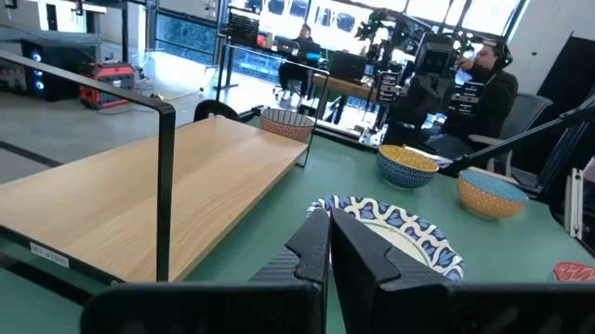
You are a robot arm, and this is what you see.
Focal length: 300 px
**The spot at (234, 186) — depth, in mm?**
Looks like 355 mm.

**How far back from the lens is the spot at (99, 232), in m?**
0.236 m, roughly.

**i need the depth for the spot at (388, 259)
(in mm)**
Estimated at 67 mm.

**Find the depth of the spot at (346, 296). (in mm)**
The spot at (346, 296) sits about 82 mm away.

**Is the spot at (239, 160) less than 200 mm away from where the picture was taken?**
no

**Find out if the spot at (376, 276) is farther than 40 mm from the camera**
yes

